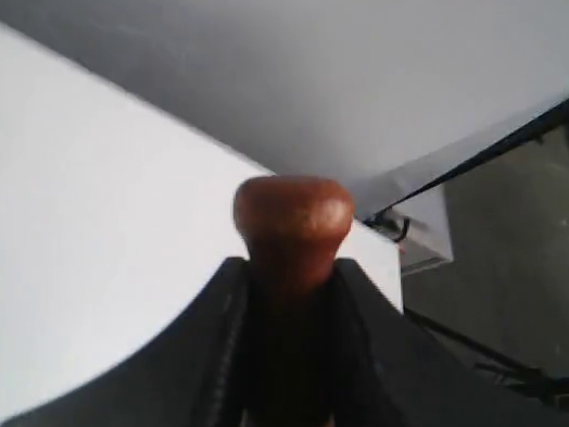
Find which of the spot at [434, 35] and the spot at [248, 287] lies farther from the camera.
spot at [434, 35]

What's the range from the camera to the spot at [234, 343] (centimetres)? Digits only.
8.5

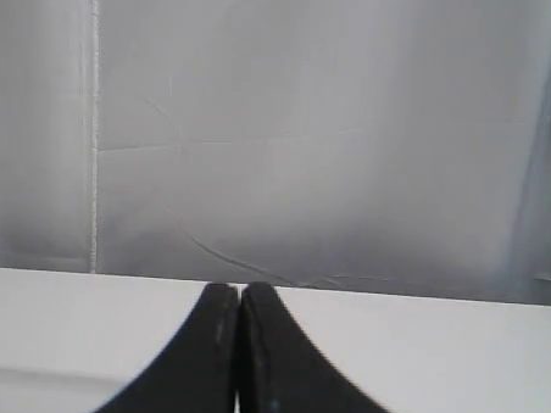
Find which of the spot at [227, 335] and the spot at [516, 169] lies farther from the camera.
spot at [516, 169]

What's the range from the camera to the spot at [460, 205] (centimetres)? Digits only.
78.6

